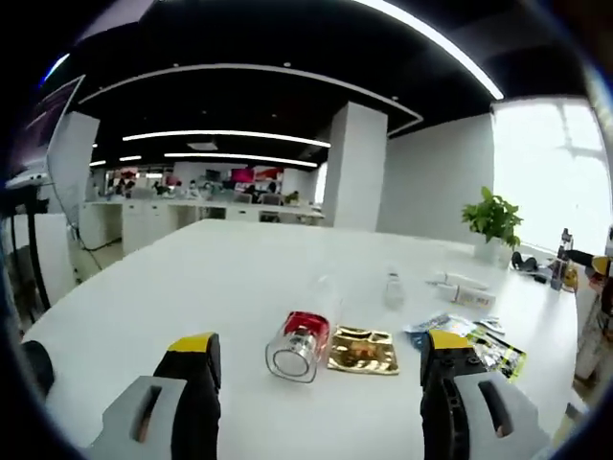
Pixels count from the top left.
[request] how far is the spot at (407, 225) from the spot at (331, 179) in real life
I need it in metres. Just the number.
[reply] 1.52
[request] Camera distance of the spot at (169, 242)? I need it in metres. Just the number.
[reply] 0.44
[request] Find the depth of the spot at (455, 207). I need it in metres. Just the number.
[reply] 2.27
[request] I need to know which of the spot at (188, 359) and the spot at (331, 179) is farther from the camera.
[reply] spot at (331, 179)
